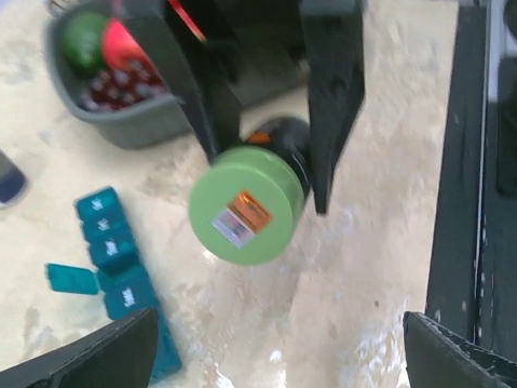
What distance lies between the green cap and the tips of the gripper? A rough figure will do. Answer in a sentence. It measures 6 cm.
